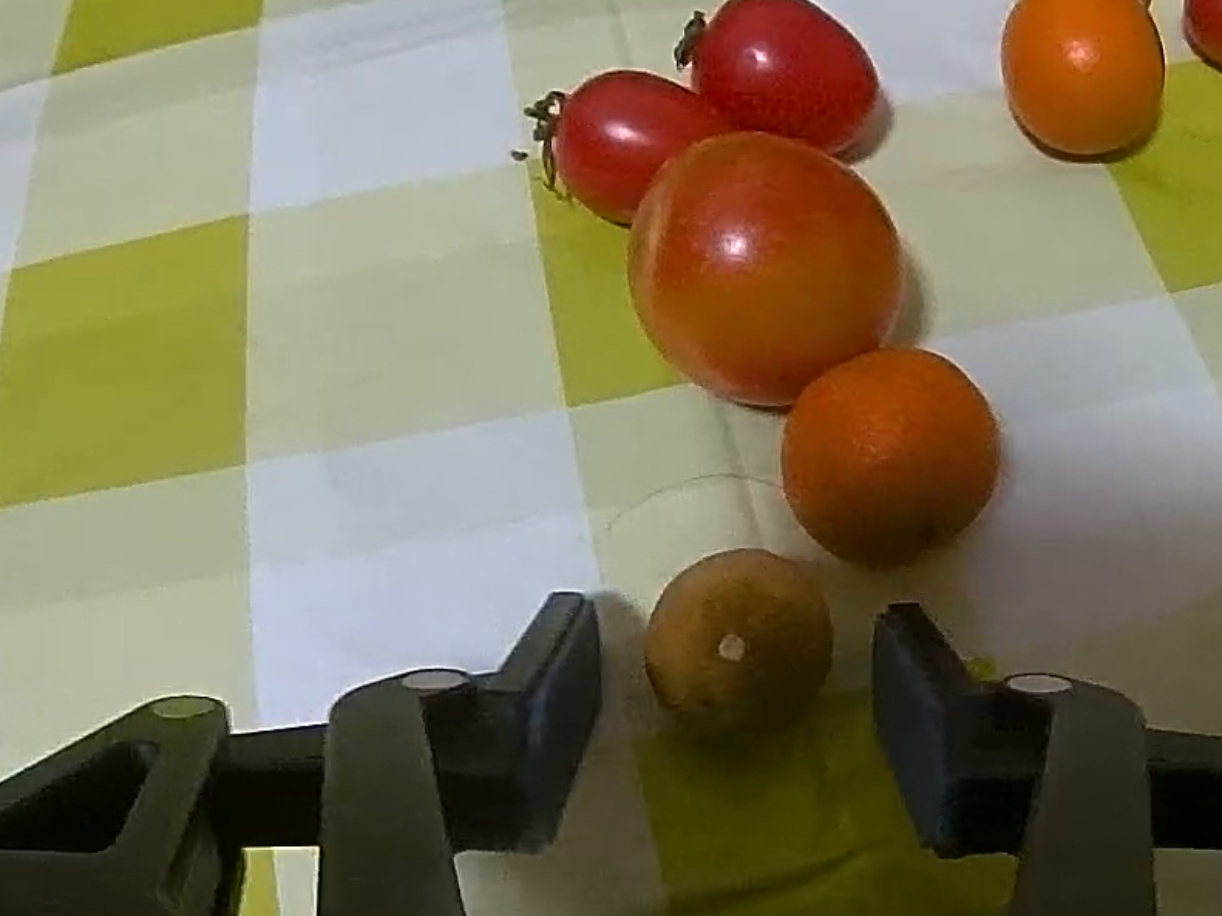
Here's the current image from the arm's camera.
What would you say the width of the orange located at column 887, row 450 is, in centimeters? Tell me briefly.

About 3.2 cm across.

